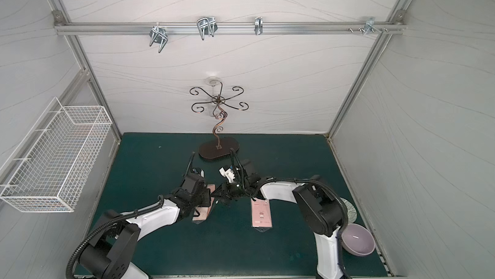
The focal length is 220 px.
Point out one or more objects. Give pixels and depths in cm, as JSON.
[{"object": "brown metal hook stand", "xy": [215, 149], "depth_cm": 115.9}]
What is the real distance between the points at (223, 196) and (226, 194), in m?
0.025
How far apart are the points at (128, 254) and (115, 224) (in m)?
0.078
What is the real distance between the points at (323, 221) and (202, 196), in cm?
42.1
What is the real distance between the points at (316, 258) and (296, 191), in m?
0.245
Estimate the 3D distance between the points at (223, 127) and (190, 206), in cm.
48.7
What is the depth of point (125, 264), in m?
0.466
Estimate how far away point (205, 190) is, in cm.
82.7
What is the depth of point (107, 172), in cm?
114.3
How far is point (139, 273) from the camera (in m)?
0.594
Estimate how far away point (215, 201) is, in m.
0.919
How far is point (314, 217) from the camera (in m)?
0.543
